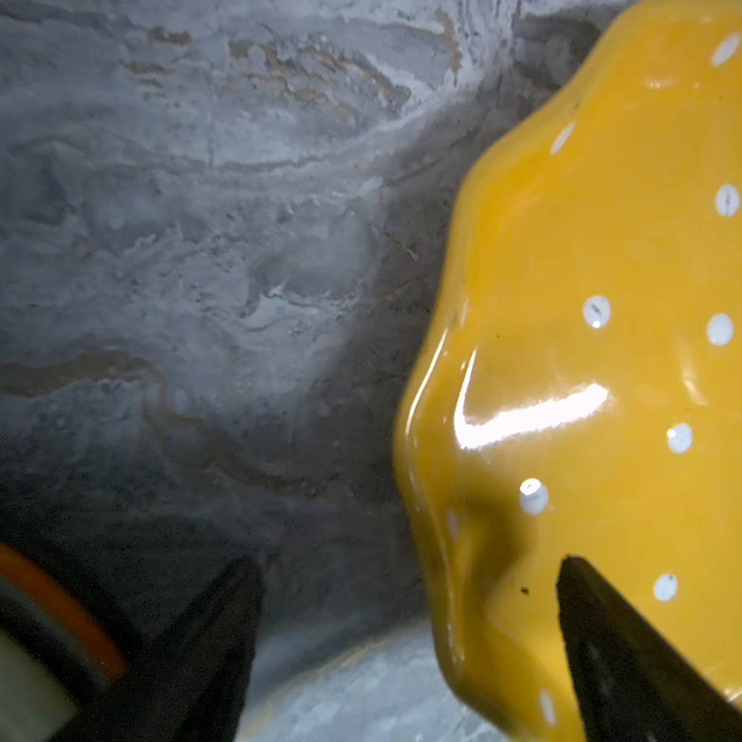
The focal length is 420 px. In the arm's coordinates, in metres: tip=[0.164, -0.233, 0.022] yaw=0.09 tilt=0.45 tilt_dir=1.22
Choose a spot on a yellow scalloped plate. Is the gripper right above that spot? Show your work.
Yellow scalloped plate: at (678, 408)
Where the gripper would land: (394, 549)
Gap right in the picture ≈ 0.078 m
Gap up in the picture ≈ 0.034 m
Picture right, in the arm's axes = (cos(yaw), sin(yaw)) = (cos(0.09), sin(0.09)) = (0.996, 0.090)
Picture up, in the arm's axes = (-sin(yaw), cos(yaw)) = (-0.090, 0.996)
Move = gap right · picture right + gap up · picture up = 0.078 · (0.996, 0.090) + 0.034 · (-0.090, 0.996) = (0.075, 0.041) m
Target = tip + move = (0.164, -0.233) + (0.075, 0.041) = (0.239, -0.192) m
Length of the move = √(0.075² + 0.041²) = 0.085 m
Lined up (within 0.02 m)? 0.085 ≥ 0.02, so no
